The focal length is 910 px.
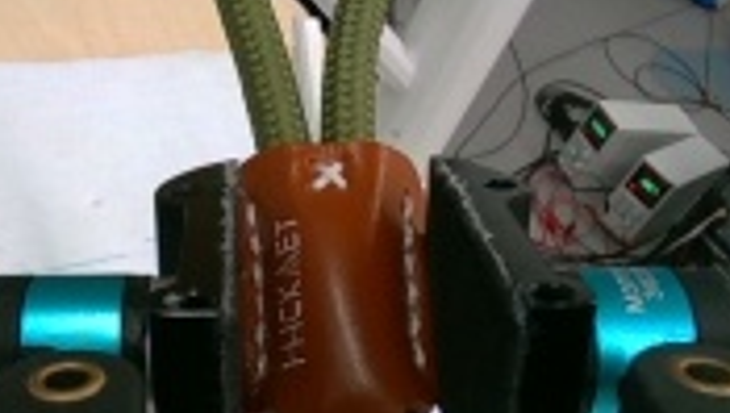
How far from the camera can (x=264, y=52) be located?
0.13 m

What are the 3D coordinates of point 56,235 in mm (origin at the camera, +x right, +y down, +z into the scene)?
(-129, 12, 368)

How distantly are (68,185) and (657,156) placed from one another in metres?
1.41

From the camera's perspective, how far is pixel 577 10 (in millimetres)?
2330

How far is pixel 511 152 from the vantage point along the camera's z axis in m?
1.78

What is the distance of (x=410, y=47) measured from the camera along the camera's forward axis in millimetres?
196

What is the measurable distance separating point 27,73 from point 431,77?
0.982 ft

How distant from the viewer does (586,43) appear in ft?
7.25

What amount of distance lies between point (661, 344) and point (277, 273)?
44mm

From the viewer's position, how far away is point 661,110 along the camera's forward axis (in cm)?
179.1

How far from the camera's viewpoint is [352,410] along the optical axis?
0.10 meters

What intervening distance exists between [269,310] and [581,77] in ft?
6.77

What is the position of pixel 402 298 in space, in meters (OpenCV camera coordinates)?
(0.004, 0.011, 0.111)

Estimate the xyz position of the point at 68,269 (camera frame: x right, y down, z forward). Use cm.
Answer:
(-12.4, 2.6, 36.7)

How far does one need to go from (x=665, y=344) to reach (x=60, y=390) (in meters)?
0.06

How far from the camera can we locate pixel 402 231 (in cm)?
11.7

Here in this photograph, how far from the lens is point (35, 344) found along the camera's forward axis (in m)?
0.09
